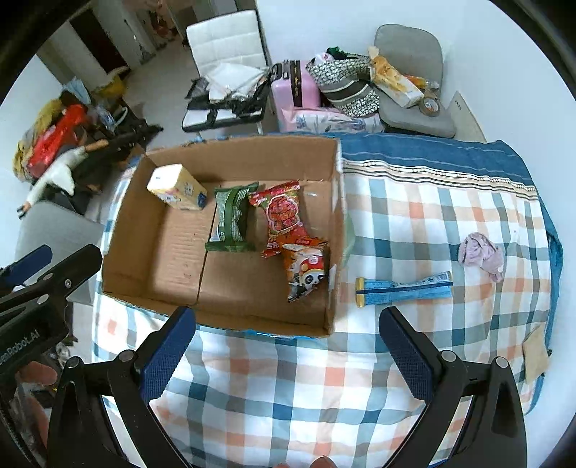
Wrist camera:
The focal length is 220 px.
Straight-line distance, point (309, 382) to point (167, 131) (cm)? 202.1 cm
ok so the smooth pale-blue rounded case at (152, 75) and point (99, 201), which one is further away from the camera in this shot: can't see any smooth pale-blue rounded case
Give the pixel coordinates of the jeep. not in view
Locate the blue pack and estimate the distance from the camera (cm). (403, 288), 28.6 cm
Where in the image do you see the green snack bag, and how far from the camera (in cm)? (231, 220), 31.5 cm
